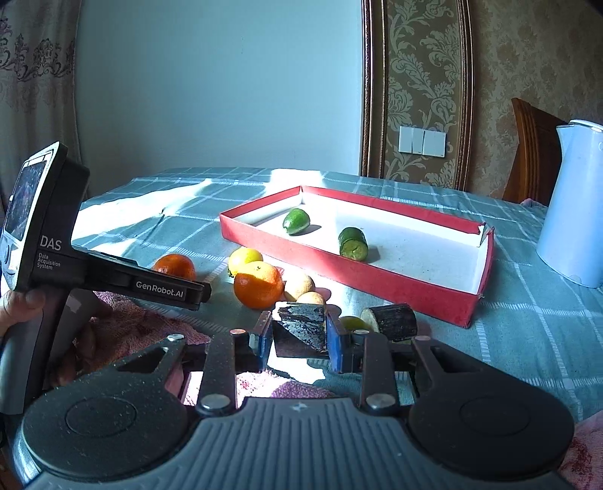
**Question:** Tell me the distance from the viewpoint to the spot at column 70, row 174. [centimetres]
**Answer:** 12.3 cm

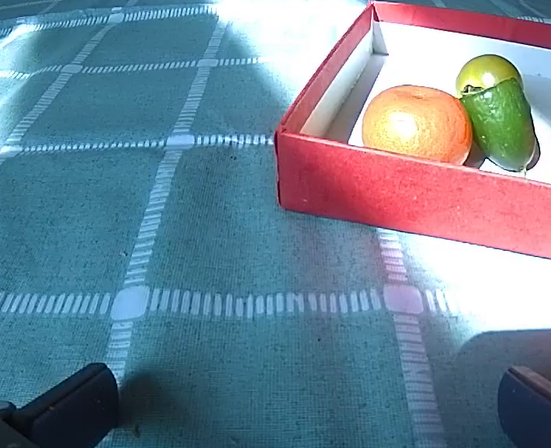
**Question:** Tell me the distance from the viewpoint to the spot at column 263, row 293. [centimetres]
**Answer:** 19.1 cm

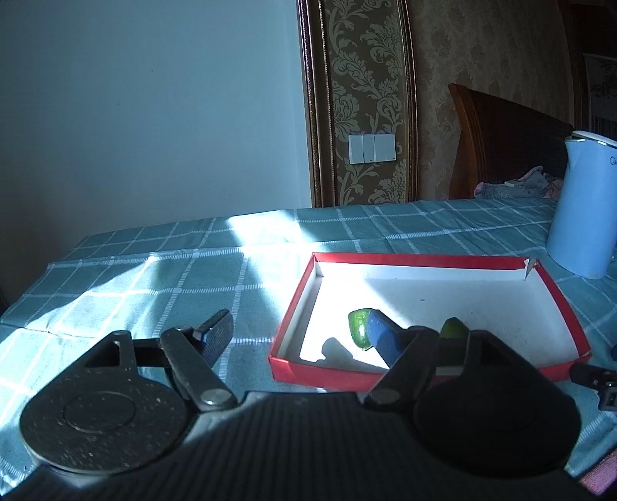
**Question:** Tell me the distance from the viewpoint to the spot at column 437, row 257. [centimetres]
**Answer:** 34.6 cm

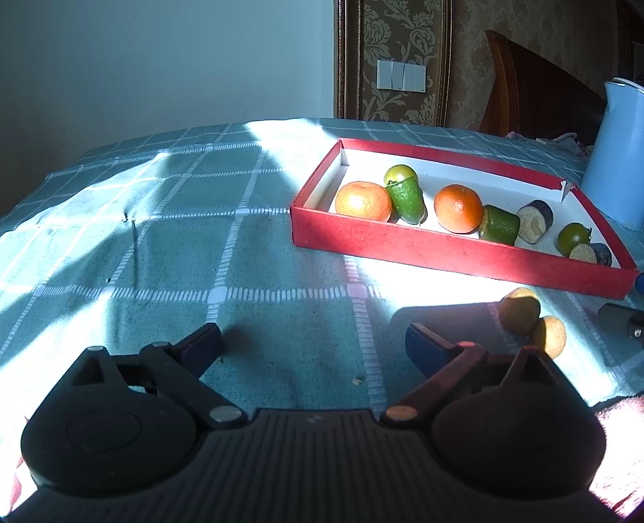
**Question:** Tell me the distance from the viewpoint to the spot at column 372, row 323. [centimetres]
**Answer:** 16.9 cm

